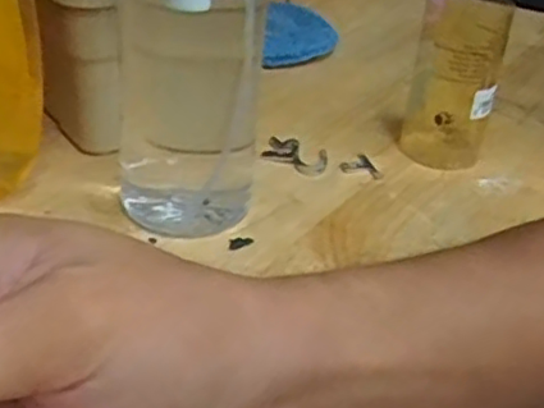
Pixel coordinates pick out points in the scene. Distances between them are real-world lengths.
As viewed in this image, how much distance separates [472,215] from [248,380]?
0.851 feet

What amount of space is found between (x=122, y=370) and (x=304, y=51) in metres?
0.420

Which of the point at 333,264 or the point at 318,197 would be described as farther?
the point at 318,197

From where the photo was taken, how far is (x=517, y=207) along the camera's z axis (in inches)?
17.41

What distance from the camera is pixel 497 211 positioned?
0.438 meters

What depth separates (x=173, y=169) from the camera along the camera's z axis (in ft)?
1.327

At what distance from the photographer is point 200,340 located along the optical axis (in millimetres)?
193

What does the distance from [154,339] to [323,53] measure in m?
0.424

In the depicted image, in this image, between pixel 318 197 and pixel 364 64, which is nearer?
pixel 318 197

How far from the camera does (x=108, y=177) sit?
42.1 centimetres

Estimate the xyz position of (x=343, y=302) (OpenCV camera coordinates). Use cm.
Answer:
(2.2, 3.0, 23.5)

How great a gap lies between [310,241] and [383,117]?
0.158m

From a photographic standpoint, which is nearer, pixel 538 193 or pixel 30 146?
pixel 30 146

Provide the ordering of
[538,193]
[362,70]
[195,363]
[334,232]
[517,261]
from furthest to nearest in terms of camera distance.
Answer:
[362,70]
[538,193]
[334,232]
[517,261]
[195,363]

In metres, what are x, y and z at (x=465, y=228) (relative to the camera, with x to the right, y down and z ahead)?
(0.105, 0.013, 0.420)

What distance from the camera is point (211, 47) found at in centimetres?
36.5

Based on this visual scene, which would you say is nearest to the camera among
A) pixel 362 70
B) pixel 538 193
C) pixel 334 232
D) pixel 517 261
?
pixel 517 261

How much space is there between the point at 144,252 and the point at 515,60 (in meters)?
0.500

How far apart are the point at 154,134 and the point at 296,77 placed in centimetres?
19.4

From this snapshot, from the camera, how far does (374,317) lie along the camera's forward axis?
0.236m

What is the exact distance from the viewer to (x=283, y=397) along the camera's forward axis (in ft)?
0.714

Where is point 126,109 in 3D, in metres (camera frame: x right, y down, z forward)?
(-0.071, -0.046, 0.385)

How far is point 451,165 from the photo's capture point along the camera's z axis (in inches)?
18.76
